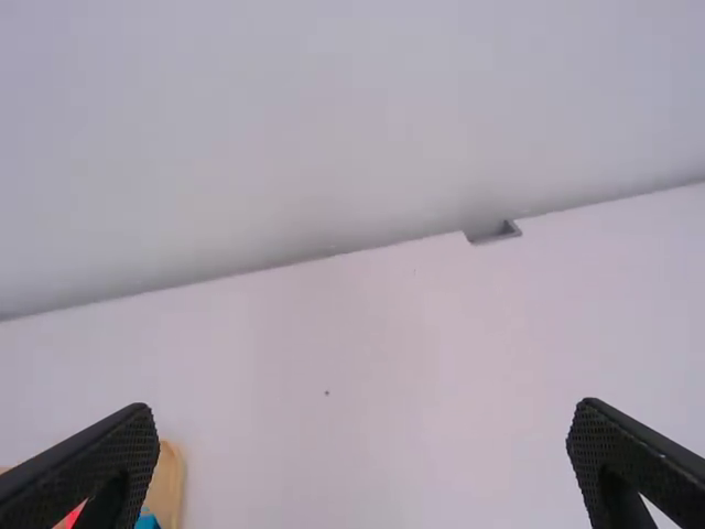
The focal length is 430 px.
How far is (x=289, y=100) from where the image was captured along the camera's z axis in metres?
0.41

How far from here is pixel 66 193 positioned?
423 mm

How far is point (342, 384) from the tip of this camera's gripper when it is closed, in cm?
29.3

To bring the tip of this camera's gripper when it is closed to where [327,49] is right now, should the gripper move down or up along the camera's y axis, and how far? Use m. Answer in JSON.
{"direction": "up", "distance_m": 0.236}

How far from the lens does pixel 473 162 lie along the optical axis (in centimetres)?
50.0

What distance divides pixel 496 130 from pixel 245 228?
304 mm

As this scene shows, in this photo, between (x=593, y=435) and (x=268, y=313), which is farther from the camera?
(x=268, y=313)

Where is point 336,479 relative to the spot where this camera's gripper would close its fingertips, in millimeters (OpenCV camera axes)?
(-19, 123, 224)

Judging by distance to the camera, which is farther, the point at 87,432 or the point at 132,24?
the point at 132,24

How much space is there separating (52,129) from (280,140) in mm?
204

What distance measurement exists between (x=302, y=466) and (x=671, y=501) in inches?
11.87

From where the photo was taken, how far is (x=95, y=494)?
0.08 m

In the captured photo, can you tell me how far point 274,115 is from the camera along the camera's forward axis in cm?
42.0

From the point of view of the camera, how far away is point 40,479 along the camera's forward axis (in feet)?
0.20

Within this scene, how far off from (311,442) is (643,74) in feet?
1.70

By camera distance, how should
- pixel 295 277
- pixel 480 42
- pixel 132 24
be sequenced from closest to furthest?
1. pixel 132 24
2. pixel 480 42
3. pixel 295 277

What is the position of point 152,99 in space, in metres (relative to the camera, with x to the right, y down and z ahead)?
(-0.190, -0.153, 0.388)

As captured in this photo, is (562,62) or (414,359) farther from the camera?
(562,62)

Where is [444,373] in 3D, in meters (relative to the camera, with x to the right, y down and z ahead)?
(0.073, 0.092, 0.379)

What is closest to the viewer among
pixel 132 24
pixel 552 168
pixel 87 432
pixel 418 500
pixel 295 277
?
pixel 87 432

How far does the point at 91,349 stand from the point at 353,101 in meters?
0.36

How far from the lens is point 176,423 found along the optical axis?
36.3cm

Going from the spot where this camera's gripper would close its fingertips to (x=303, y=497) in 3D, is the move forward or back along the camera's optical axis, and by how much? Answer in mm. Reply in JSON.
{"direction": "forward", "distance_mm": 216}

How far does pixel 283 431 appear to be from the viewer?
35.0 cm

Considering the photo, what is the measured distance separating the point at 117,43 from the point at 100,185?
138 millimetres

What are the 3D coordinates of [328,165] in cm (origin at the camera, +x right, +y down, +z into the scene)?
(-3.6, -11.1, 46.5)

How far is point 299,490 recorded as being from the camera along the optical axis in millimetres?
314
